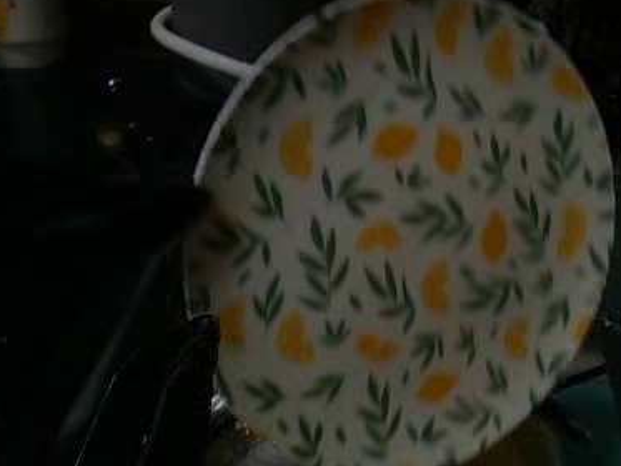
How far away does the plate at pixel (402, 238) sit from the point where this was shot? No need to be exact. approx. 25 centimetres
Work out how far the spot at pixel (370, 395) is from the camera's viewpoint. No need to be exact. approx. 26 centimetres
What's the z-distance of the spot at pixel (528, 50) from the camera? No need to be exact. approx. 25 centimetres
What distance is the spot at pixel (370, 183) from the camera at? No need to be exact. approx. 25 centimetres
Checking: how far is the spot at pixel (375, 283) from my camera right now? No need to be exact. approx. 25 centimetres
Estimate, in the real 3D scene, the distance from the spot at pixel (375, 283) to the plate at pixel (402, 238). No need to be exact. approx. 2 centimetres
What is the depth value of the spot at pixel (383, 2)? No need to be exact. approx. 23 centimetres
